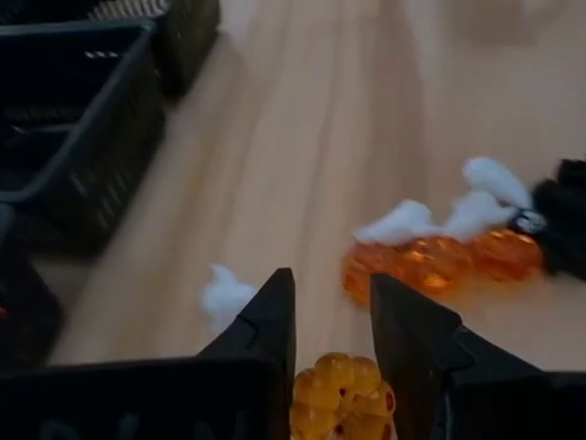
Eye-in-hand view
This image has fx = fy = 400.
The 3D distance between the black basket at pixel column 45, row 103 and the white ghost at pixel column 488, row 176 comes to 25.0 cm.
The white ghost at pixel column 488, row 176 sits 15.5 cm from the camera.
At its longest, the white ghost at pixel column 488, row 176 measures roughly 2.7 cm.
